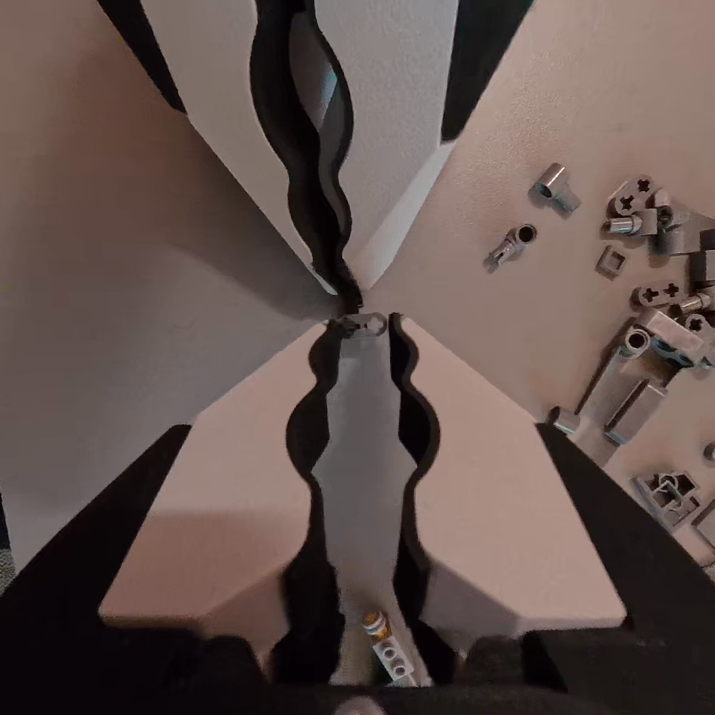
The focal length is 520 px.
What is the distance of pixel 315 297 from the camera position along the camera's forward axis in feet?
0.550

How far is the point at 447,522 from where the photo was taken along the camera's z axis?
7.5 centimetres

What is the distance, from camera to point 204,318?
6.52 inches

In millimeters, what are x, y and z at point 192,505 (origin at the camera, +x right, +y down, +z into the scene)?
(-25, 22, 77)

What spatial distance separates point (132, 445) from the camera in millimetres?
167

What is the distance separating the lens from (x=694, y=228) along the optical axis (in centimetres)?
17.3

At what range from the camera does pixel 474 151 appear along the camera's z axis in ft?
0.550

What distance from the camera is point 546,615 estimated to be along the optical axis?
62 millimetres

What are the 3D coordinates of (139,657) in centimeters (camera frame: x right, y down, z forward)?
(-2.5, 3.4, 5.8)

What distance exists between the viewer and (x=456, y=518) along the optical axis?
0.075 m

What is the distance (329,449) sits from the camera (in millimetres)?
172

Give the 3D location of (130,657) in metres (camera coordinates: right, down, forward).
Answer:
(-0.026, 0.034, 0.058)

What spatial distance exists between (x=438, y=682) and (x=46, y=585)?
0.158m
